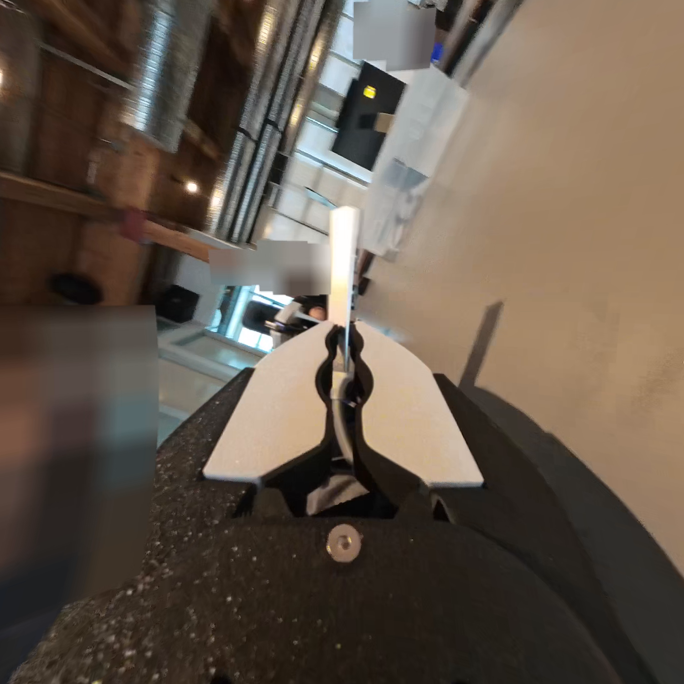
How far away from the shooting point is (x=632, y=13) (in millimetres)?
161

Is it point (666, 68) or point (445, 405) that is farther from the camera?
point (666, 68)

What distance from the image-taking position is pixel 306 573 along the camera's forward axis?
0.151ft

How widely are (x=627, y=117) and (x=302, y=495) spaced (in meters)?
0.215

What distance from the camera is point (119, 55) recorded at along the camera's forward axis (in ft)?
7.549

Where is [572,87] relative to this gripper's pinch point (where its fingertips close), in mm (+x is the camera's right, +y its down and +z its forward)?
(153, -162, 47)

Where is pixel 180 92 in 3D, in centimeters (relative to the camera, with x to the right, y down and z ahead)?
(-135.3, -208.2, 239.8)

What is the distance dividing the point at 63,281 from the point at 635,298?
12.974ft

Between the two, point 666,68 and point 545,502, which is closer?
point 545,502

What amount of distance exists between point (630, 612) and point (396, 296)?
1.259ft

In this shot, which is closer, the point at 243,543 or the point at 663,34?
the point at 243,543

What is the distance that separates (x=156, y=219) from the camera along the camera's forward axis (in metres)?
3.392

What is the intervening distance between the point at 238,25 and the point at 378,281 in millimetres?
5333

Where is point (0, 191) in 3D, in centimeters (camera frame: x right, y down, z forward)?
(-222.5, -97.8, 187.0)

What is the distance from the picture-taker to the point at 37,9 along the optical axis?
6.295 ft

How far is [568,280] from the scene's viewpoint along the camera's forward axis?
0.132 metres

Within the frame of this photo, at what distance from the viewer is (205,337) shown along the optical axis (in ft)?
14.605

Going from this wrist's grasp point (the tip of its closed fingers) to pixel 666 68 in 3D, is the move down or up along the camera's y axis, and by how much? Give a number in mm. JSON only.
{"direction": "up", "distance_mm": 112}

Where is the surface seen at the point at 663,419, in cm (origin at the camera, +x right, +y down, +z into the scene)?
(9.0, 2.2, 8.1)

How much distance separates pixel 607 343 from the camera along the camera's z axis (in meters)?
0.103

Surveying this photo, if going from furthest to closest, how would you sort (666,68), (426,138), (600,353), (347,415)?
1. (426,138)
2. (347,415)
3. (666,68)
4. (600,353)

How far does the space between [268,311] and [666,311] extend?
1.328 ft

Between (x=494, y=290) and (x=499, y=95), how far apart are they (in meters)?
0.303

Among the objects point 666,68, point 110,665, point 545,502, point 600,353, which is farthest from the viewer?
point 666,68

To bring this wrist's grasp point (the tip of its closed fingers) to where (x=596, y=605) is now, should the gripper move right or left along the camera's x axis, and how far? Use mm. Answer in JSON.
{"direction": "right", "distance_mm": 41}

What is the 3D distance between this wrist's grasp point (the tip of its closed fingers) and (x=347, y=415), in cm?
20.4

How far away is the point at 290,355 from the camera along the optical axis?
0.103 m
